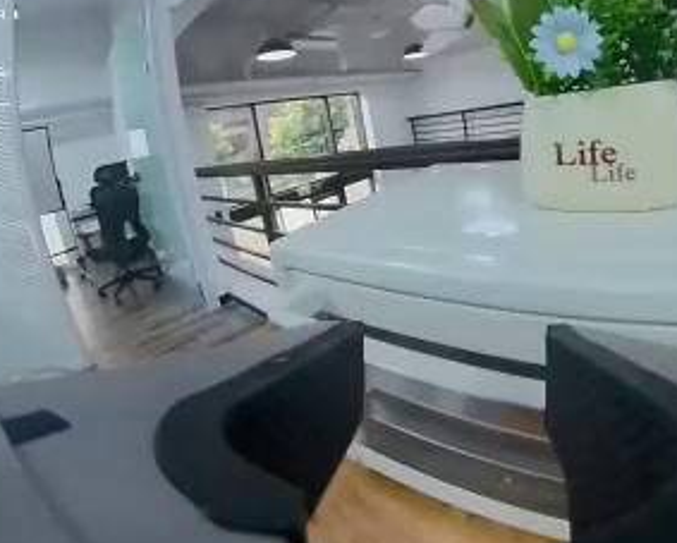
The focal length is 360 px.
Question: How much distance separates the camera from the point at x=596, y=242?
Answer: 15.8cm

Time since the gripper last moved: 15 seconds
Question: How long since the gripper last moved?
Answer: 15 seconds

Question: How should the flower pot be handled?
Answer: Grip it gently by the pot and keep it upright, without squeezing the flowers or leaves.

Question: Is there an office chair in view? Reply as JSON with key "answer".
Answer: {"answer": "yes"}

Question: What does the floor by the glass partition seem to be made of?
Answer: It seems to be made of wood or a wood-look material.

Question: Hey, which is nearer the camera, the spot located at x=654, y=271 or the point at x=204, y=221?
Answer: The spot located at x=654, y=271

